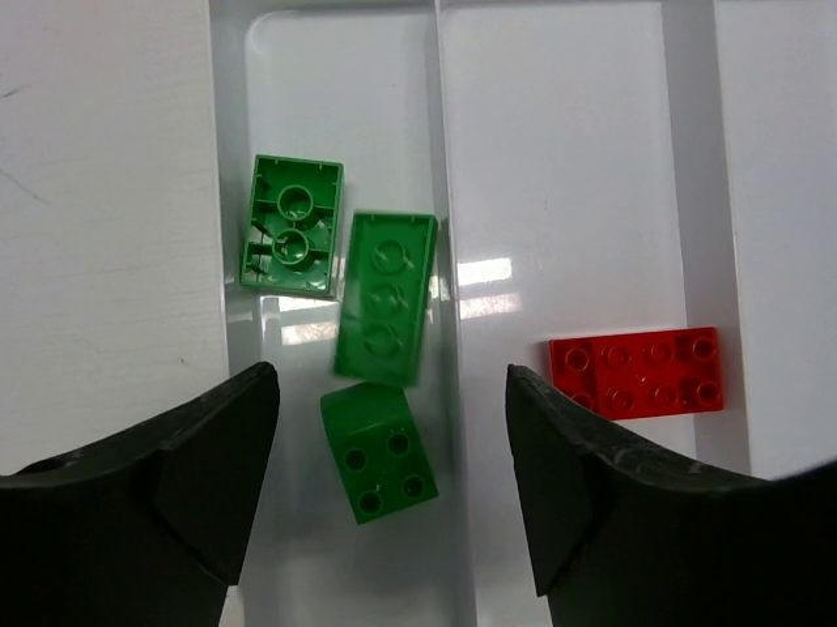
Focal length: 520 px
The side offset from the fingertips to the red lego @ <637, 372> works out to 8.9 cm to the right.
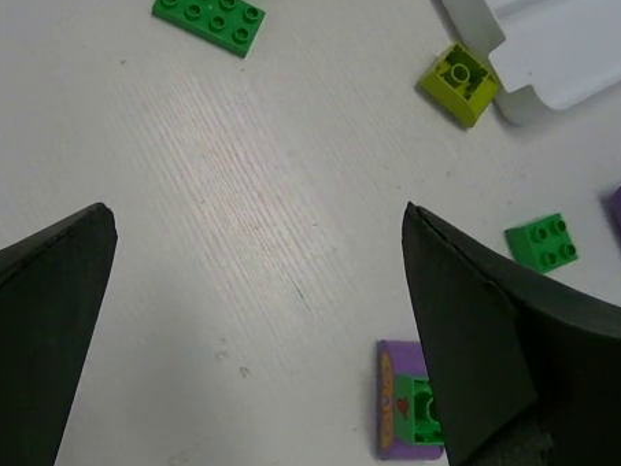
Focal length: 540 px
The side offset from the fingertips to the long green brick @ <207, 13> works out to 4.0 cm to the left.
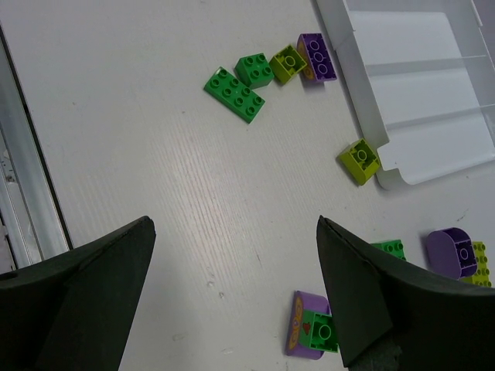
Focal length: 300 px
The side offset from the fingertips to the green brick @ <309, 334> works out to 6.4 cm to the right.
